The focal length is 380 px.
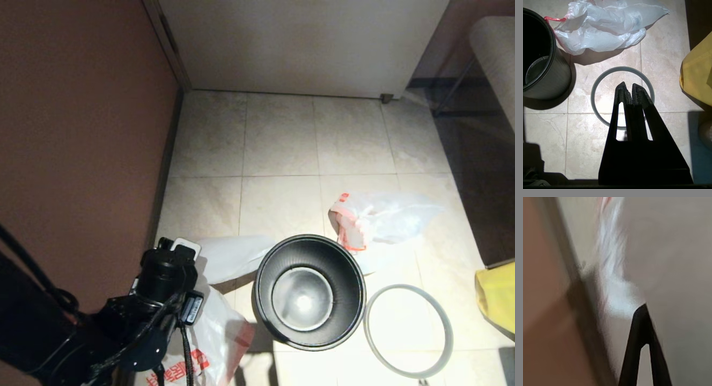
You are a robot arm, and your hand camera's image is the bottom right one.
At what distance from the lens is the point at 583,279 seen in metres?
0.574

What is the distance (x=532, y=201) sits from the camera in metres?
0.516

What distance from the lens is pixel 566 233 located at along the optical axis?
0.564 m

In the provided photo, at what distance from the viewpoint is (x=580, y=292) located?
579mm

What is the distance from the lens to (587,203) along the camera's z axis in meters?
0.542

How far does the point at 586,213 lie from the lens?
546mm

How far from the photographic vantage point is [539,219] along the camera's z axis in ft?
1.722
